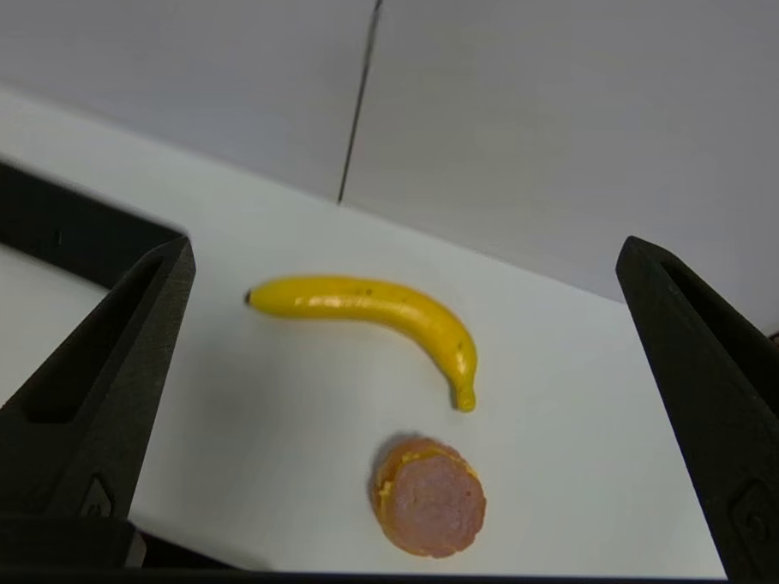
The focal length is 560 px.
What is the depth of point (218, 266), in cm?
49.2
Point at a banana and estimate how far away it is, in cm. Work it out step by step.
Pixel: (338, 298)
Endpoints: (290, 277), (475, 368)
Span in pixels = sqrt((475 - 290)**2 + (368 - 277)**2) = 206 px
Physical span ~ 16.7 cm
Depth = focal length * physical span / span in pixels = 560 * 16.7 / 206 = 45.4 cm
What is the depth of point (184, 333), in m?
0.452
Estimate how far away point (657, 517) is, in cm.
43.3
